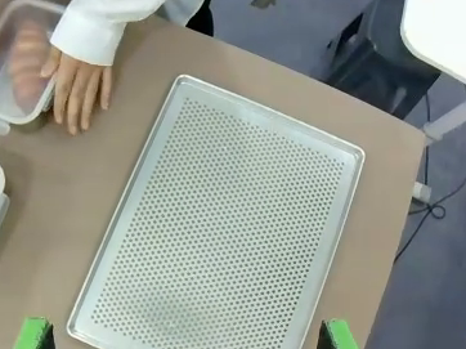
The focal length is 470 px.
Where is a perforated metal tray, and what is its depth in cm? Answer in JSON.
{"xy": [204, 285], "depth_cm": 62.9}
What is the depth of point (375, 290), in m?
0.640
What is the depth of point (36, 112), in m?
0.612
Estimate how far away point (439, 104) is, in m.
1.644
